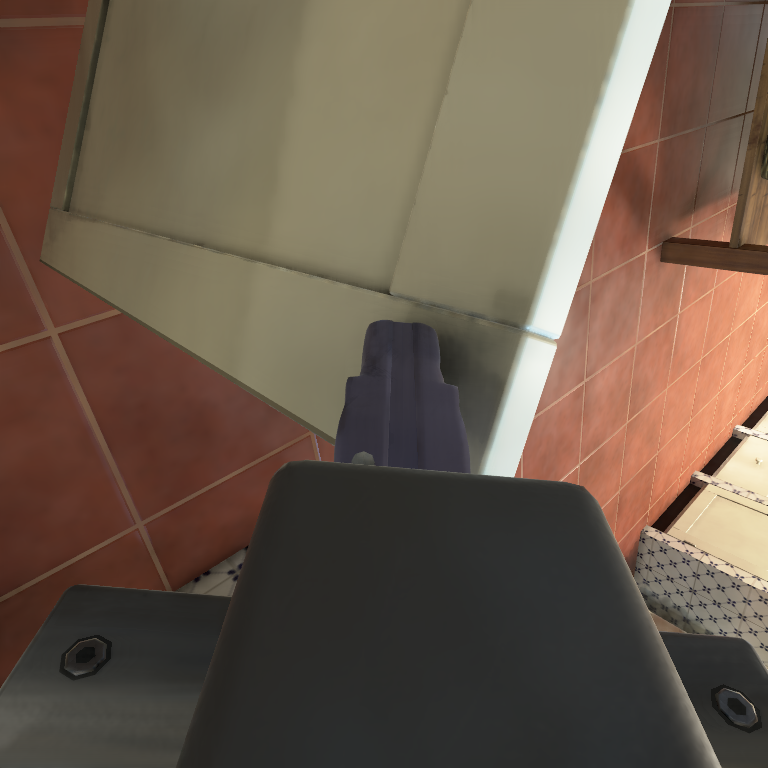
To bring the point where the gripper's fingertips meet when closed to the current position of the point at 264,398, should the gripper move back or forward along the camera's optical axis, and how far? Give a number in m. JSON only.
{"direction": "forward", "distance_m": 0.071}

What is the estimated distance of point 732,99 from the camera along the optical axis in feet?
5.906

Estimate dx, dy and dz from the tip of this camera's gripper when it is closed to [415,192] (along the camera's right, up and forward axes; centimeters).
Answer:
(0.6, 5.7, 2.5)

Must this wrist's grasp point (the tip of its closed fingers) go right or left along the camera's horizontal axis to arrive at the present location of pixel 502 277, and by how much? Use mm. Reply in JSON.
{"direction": "right", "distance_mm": 30}

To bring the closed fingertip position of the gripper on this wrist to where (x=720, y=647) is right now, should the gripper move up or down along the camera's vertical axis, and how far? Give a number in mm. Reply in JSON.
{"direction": "down", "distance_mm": 42}

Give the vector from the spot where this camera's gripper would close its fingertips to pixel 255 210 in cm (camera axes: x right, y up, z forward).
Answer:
(-7.1, 7.7, 10.6)

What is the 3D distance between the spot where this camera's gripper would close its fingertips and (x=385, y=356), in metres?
0.028

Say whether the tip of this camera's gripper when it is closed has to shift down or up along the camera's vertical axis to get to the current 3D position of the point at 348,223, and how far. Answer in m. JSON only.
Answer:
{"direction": "up", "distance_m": 0.054}

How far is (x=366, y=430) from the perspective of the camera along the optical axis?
11.0 centimetres

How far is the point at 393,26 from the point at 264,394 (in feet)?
0.525

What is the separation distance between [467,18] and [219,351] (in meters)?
0.181

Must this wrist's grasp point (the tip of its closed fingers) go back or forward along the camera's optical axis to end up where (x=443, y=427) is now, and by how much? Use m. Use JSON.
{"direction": "back", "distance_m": 0.054}

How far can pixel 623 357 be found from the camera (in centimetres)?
182.4

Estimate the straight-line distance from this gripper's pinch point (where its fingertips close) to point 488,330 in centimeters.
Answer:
2.8

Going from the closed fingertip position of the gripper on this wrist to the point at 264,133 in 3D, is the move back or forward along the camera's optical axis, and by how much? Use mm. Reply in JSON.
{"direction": "forward", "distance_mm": 108}

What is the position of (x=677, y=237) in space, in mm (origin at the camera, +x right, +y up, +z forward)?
(979, 489, 1778)

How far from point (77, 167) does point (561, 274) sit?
0.560 metres

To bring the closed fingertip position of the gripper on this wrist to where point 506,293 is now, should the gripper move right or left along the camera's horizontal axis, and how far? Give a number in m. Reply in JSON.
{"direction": "right", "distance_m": 0.030}

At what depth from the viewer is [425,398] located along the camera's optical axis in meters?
0.124

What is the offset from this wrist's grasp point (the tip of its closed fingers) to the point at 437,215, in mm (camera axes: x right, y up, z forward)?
(13, 44, 8)
